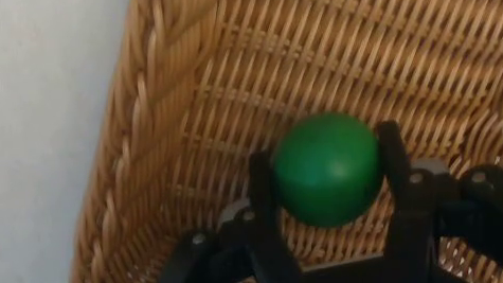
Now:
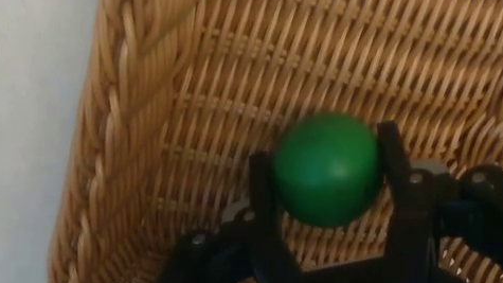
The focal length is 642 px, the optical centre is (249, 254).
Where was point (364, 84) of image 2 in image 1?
[374, 79]
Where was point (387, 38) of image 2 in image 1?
[395, 36]
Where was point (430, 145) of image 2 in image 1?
[436, 140]
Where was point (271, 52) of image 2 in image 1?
[287, 47]
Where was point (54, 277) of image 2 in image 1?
[80, 253]
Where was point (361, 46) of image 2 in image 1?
[371, 43]
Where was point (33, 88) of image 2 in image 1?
[63, 78]
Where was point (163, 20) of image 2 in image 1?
[189, 12]
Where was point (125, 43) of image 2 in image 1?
[154, 32]
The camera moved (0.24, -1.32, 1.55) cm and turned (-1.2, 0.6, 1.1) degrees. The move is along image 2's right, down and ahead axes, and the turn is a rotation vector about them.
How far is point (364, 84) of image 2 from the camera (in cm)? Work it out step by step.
Same point in image 1: (374, 79)
Lens distortion: small
With the camera's turn undone = (374, 79) rotated by (1.2, -0.6, -1.1) degrees = (364, 63)
Disparity in y = 63 − 84 = -21 px
Pixels from centre = 63 − 254 = -191 px
Depth = (focal length × move down − pixels from centre × move ahead) / disparity = (642 × (-1.32) − (-191) × 1.55) / (-21) = (-847.44 − (-296.05)) / (-21) = -551.39 / (-21) = 26.3 cm
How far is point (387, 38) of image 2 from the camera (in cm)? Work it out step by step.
Same point in image 1: (395, 36)
Lens distortion: small
With the camera's turn undone = (395, 36) rotated by (1.2, -0.6, -1.1) degrees = (385, 19)
Disparity in y = 19 − 38 = -19 px
Pixels from centre = 19 − 254 = -235 px
Depth = (focal length × move down − pixels from centre × move ahead) / disparity = (642 × (-1.32) − (-235) × 1.55) / (-19) = (-847.44 − (-364.25)) / (-19) = -483.19 / (-19) = 25.4 cm
